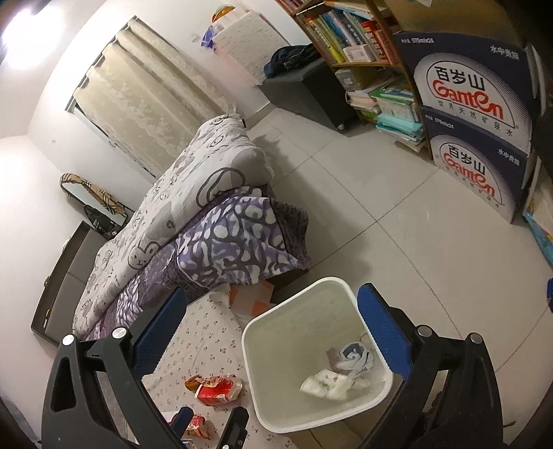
lens-to-spot at (99, 155) distance: 194.7 cm.
which farther the spot at (434, 110) vs the spot at (402, 123): The spot at (402, 123).
real distance the spot at (402, 123) to the spot at (187, 74): 214.6 cm.
the spot at (187, 74) depth value: 167.5 cm.
camera range to the spot at (237, 66): 147.8 cm.
3D distance between the spot at (371, 163) and the spot at (237, 66): 155.3 cm.
straight-line distance the spot at (99, 155) to the spot at (434, 110): 316.5 cm.
the spot at (371, 163) depth: 78.2 cm.
